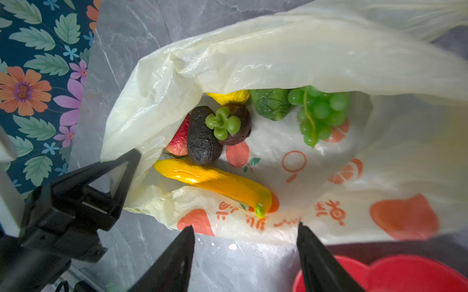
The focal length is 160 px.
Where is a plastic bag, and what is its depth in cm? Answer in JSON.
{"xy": [376, 186], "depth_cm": 15.3}
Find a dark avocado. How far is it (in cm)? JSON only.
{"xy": [203, 146], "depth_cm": 23.3}
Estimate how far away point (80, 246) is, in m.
0.155
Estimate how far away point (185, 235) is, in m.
0.083
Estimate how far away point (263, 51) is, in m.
0.140
